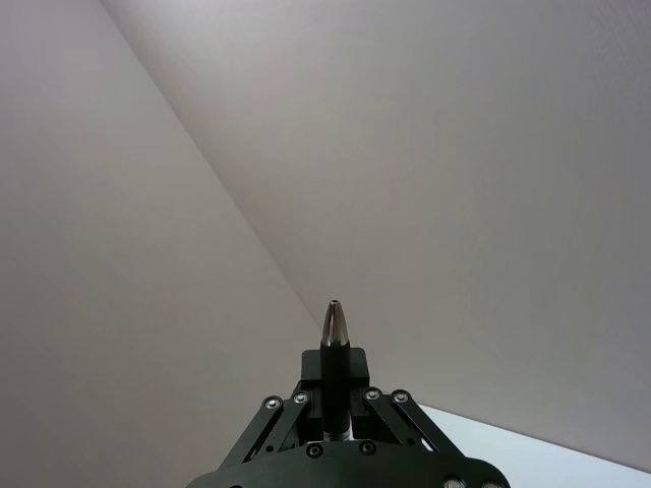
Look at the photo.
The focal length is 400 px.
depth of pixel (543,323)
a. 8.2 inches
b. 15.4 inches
b. 15.4 inches
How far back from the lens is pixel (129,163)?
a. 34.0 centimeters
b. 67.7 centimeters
b. 67.7 centimeters
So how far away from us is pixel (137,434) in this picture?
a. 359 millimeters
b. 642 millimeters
b. 642 millimeters
